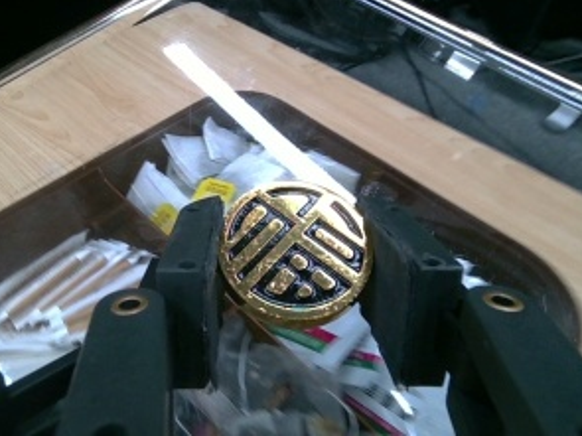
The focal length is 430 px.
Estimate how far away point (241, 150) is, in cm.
30.1
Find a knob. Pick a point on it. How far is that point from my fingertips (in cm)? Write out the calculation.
Where the fingertips would meet: at (285, 224), depth ≈ 11.2 cm
Knob: at (294, 251), depth ≈ 9.4 cm
Forward = object depth − fingertip depth = 9.4 − 11.2 = -1.8 cm
Right of the fingertips ≈ 0.1 cm
Down from the fingertips ≈ 0.5 cm
Distance = √(forward² + right² + down²) = √((-1.8)² + 0.1² + 0.5²) = 1.9 cm
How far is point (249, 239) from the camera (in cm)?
9.6
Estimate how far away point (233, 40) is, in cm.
47.5
